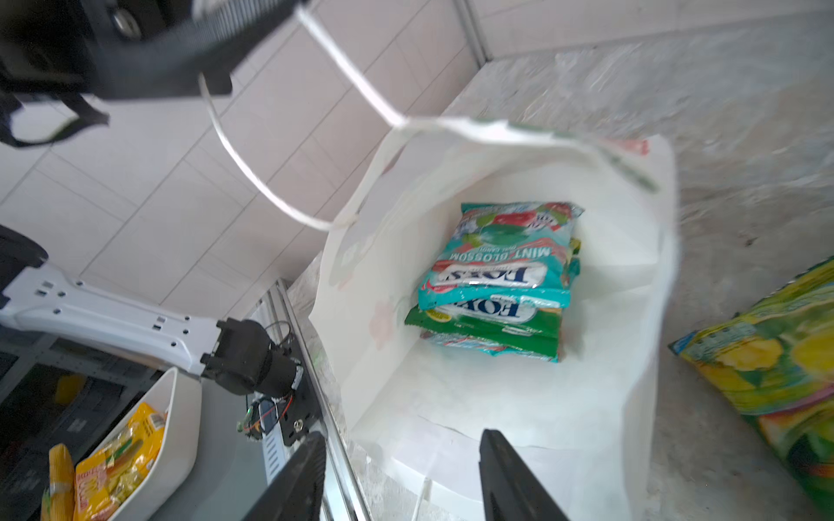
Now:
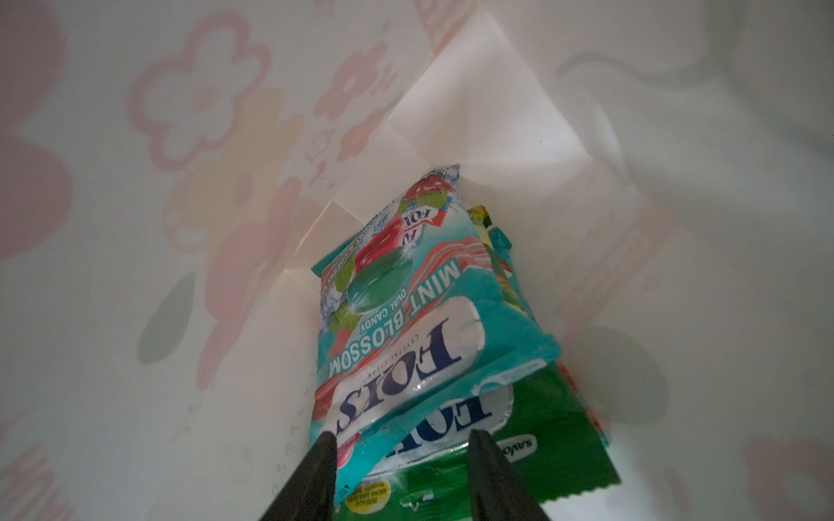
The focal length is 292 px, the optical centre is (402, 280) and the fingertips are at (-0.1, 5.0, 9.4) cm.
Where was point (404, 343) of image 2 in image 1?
[501, 266]
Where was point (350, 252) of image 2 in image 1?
[494, 211]
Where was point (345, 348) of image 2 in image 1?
[465, 252]
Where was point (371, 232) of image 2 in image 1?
[513, 209]
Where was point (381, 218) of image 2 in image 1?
[523, 206]
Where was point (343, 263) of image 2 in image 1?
[486, 214]
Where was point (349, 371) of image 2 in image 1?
[462, 262]
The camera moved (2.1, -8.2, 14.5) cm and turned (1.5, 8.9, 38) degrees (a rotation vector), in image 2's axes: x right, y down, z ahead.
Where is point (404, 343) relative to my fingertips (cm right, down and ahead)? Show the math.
In image 1: (501, 266)
Lens distortion: small
Corrected for the turn = (501, 266) rotated by (-1.5, -8.9, -38) degrees = (430, 232)
Parallax in y = 232 - 343 = -111 px
Pixels from centre = 232 - 280 = -48 px
Depth = (focal length * move down - pixels from centre * move ahead) / parallax = (292 * (-8.2) - (-48) * 14.5) / (-111) = (-2394.4 - (-696)) / (-111) = -1698.4 / (-111) = 15.3 cm
Right of the camera ~ 0.1 cm
Down from the camera ~ 3.1 cm
From the fingertips = (right, down, depth) - fingertips = (0.1, 3.1, 15.3) - (-0.1, 5.0, 9.4) = (0.2, -1.9, 5.9) cm
If I closed now, would that point be between the fingertips? no
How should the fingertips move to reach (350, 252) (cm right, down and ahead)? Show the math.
In image 1: (494, 211)
Lens distortion: small, but non-square pixels can throw off triangulation
Depth ~ 21.8 cm
Right of the camera = (x - centre x) * depth / focal length = (350 - 402) * 21.8 / 292 = -3.9 cm
Down from the camera = (y - centre y) * depth / focal length = (252 - 280) * 21.8 / 292 = -2.1 cm
From the fingertips = (right, down, depth) - fingertips = (-3.9, -2.1, 21.8) - (-0.1, 5.0, 9.4) = (-3.8, -7.1, 12.4) cm
If I closed now, would that point be between the fingertips? no
